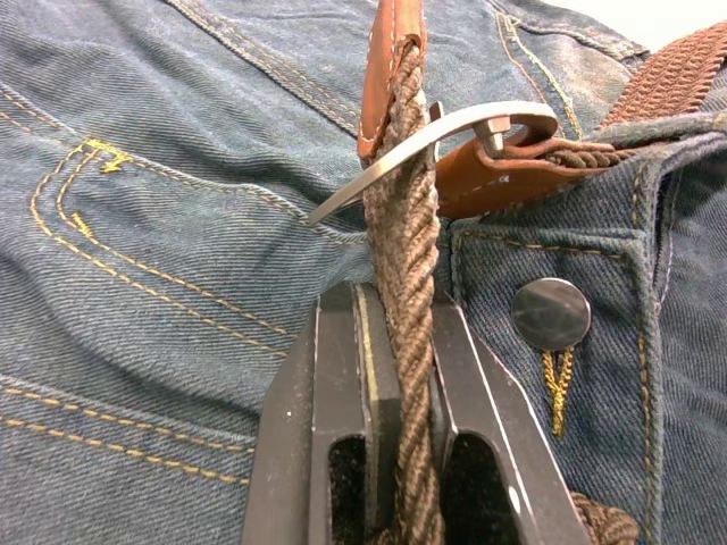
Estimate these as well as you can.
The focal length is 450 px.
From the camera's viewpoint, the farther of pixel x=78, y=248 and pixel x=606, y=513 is pixel x=78, y=248.
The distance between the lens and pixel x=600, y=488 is 8.0 centimeters.
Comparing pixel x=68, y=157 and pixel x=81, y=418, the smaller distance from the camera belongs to pixel x=81, y=418.
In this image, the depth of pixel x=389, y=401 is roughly 5.9 centimeters.
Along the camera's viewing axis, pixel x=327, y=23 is 20.8 centimeters out.
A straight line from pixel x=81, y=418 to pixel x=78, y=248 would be 4.2 centimeters long.
